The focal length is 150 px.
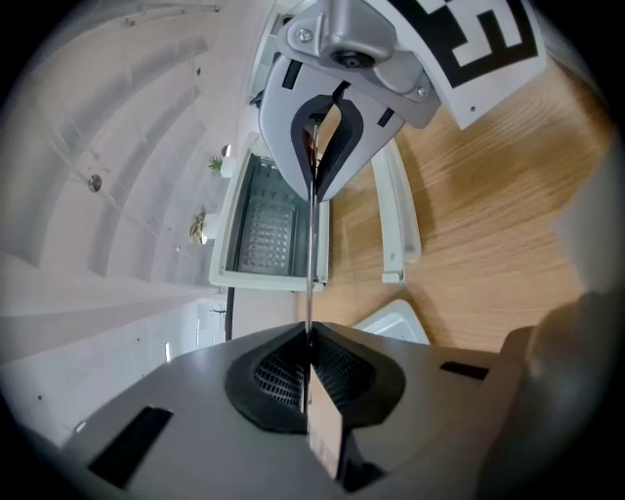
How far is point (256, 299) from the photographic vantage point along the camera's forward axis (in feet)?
1.650

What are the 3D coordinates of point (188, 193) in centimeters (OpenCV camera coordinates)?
(-376.3, -181.5, 367.6)

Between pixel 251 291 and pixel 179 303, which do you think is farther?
pixel 179 303

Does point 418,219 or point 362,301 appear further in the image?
point 362,301

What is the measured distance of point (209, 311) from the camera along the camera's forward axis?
3639mm

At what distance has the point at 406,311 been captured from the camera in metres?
0.150

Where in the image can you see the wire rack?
(309,249)

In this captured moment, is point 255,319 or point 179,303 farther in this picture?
point 179,303

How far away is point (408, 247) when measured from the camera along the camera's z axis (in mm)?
160

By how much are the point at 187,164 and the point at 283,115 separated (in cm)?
532.6

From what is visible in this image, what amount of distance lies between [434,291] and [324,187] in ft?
0.547

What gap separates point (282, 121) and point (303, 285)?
29.4 cm

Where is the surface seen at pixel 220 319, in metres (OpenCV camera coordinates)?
(-2.602, 1.984, 3.696)

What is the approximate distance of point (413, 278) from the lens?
0.545 feet

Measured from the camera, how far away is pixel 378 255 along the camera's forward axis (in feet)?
0.751

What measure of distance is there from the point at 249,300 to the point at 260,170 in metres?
0.433

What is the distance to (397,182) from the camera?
0.587ft

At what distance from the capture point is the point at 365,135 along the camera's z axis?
8.2 cm
